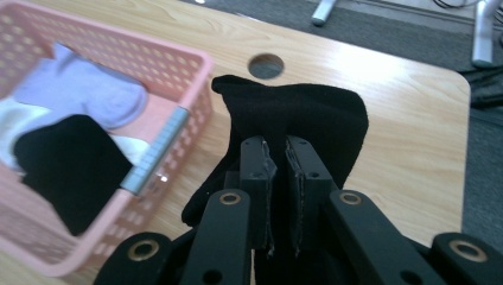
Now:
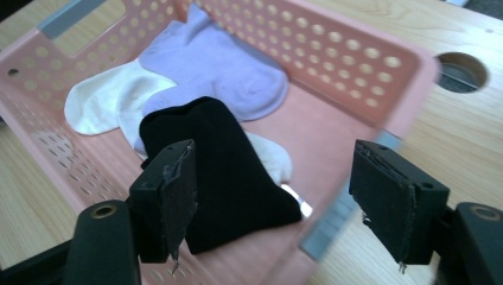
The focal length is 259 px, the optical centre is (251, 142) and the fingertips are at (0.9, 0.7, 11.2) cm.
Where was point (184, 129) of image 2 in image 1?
[54, 142]
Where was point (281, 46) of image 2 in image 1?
[132, 66]
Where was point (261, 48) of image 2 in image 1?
[121, 70]
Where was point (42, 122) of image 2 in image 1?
out of view
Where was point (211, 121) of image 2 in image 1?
[78, 131]
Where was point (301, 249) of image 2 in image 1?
[122, 188]
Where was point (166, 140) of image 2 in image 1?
[40, 153]
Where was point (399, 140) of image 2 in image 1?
[185, 110]
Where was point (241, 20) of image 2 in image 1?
[97, 51]
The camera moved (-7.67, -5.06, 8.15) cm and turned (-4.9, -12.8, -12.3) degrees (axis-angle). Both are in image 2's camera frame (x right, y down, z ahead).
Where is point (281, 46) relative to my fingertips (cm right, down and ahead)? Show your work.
In image 1: (132, 66)
Lens distortion: small
Corrected for the turn = (132, 66) rotated by (4.9, 12.8, 12.3) degrees = (214, 30)
Parallax in x = 214 - 281 = -67 px
Pixels from centre = 214 - 251 = -37 px
Depth = (focal length * move right - pixels from centre * move ahead) / parallax = (259 * (-7.67) - (-37) * 8.15) / (-67) = (-1986.53 - (-301.55)) / (-67) = -1684.98 / (-67) = 25.1 cm
Right of the camera = (x - centre x) * depth / focal length = (281 - 251) * 25.1 / 259 = 2.9 cm
Down from the camera = (y - centre y) * depth / focal length = (46 - 142) * 25.1 / 259 = -9.3 cm
From the fingertips = (right, down, depth) - fingertips = (2.9, -9.3, 25.1) - (0.9, 0.7, 11.2) = (2.0, -10.0, 13.9) cm
If I closed now, would that point be between the fingertips? no
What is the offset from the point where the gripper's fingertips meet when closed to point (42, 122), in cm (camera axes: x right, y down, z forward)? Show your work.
In image 1: out of view, so can't triangulate
Estimated depth ≈ 22.7 cm
Right of the camera ≈ -18.5 cm
Down from the camera ≈ -1.7 cm
From the fingertips = (right, down, depth) - fingertips = (-18.5, -1.7, 22.7) - (0.9, 0.7, 11.2) = (-19.4, -2.4, 11.5) cm
If I closed now, would that point be between the fingertips? no
